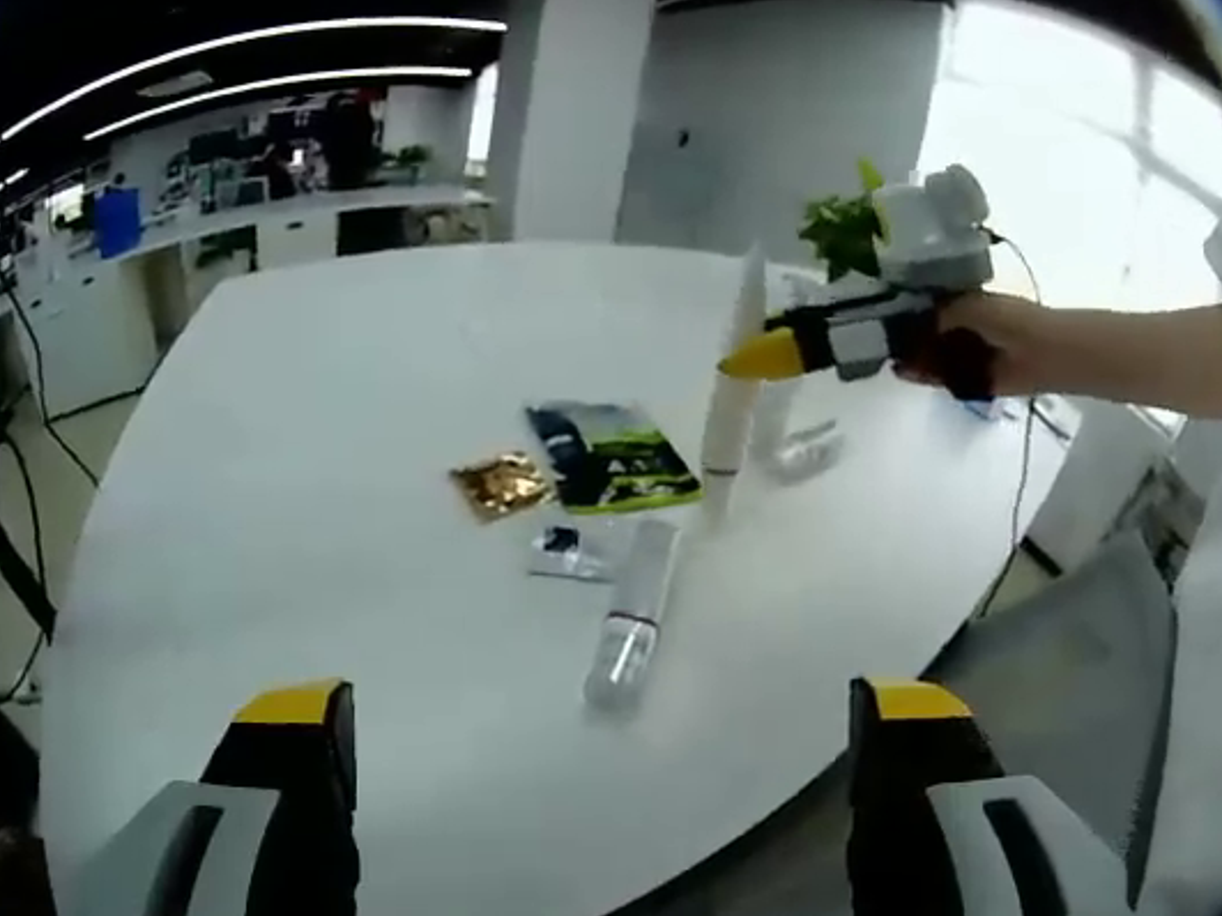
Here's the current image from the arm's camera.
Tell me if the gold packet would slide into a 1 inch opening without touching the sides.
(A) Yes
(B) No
(B) No
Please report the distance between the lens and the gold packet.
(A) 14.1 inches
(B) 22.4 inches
(A) 14.1 inches
